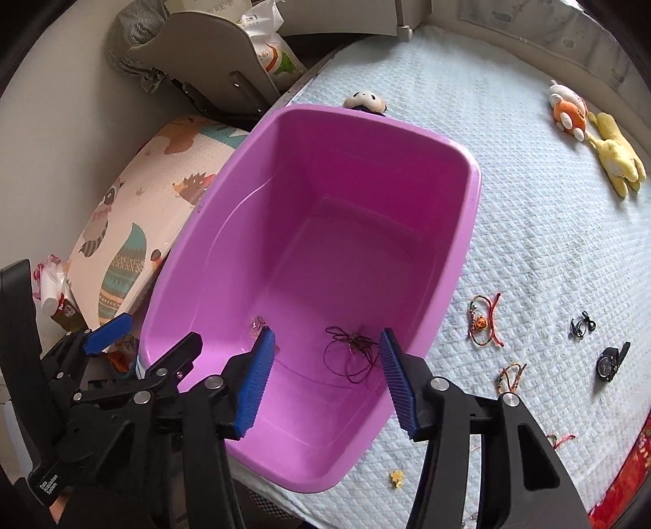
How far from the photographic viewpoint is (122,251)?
0.47 m

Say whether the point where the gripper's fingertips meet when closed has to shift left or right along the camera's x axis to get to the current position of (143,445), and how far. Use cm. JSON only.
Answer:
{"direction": "left", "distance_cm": 6.0}

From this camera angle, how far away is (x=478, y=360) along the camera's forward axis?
310 millimetres

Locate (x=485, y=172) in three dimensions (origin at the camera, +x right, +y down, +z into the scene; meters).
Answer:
(0.295, -0.196, 0.369)

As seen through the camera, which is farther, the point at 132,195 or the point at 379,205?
the point at 132,195

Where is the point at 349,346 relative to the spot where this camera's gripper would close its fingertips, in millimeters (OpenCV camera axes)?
(32, 63, 225)

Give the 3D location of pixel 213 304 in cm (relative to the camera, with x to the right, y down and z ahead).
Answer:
(-15.0, 3.5, 30.9)

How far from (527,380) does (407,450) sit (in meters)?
0.22

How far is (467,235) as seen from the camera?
18.0 centimetres

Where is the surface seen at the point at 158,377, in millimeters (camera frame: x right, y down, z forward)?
(-92, 55, 107)

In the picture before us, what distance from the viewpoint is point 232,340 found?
1.223ft

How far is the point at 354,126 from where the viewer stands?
0.24 metres

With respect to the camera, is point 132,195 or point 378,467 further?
point 132,195

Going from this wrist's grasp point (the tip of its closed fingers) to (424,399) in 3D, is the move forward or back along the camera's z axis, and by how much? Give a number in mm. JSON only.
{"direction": "back", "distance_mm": 49}

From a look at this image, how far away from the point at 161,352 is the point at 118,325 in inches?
3.24

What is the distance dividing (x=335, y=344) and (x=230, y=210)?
234 millimetres

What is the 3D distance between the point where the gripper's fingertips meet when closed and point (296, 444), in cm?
16.4

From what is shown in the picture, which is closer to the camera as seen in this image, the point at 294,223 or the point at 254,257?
the point at 254,257

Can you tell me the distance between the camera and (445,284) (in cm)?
17.5

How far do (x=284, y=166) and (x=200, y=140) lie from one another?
47.4 centimetres

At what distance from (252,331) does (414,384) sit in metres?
0.34

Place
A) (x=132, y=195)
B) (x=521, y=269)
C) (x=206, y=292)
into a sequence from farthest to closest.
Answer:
(x=132, y=195)
(x=521, y=269)
(x=206, y=292)

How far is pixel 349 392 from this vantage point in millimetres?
339

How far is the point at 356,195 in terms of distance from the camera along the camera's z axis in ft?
1.22

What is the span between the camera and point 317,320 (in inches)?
14.70

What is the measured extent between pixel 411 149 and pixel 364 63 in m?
0.53

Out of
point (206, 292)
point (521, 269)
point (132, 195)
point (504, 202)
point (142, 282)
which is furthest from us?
point (132, 195)
